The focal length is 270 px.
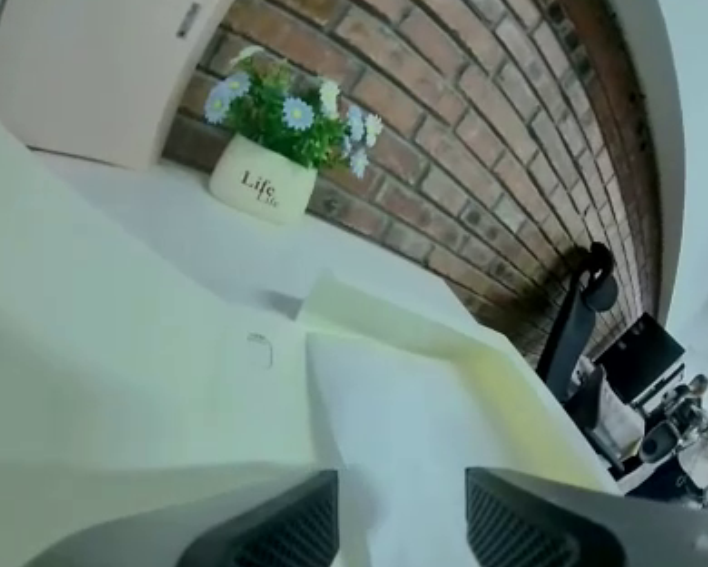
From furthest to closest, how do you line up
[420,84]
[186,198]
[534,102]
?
[534,102]
[420,84]
[186,198]

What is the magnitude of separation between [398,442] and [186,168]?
409 mm

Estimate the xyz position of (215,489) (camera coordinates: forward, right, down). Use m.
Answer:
(0.092, -0.062, 0.083)

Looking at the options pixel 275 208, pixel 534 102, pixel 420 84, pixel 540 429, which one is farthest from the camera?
pixel 534 102

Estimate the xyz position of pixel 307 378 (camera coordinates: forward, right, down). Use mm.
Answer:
(164, -30, 59)

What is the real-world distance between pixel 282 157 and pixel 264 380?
251 mm

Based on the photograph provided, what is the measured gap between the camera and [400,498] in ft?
0.379

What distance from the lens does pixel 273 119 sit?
279mm

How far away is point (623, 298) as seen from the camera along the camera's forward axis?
1.020 meters

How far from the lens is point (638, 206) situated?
2.128 feet

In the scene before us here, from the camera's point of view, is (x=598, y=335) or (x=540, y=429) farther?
(x=598, y=335)

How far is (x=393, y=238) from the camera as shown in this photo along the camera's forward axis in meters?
0.522

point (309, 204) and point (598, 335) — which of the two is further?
point (598, 335)

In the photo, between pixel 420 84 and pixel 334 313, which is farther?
pixel 420 84

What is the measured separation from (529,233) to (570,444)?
58.7 centimetres

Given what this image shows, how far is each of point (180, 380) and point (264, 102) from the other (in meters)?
0.274

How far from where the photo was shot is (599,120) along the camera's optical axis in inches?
17.83

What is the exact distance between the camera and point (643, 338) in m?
0.996

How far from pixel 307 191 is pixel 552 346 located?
2.120 feet

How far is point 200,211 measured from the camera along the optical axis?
10.68 inches

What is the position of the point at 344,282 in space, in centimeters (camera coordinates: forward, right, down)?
(18.3, -0.7, -0.1)

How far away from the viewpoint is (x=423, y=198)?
49.0 centimetres

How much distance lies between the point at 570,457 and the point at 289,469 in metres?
0.203
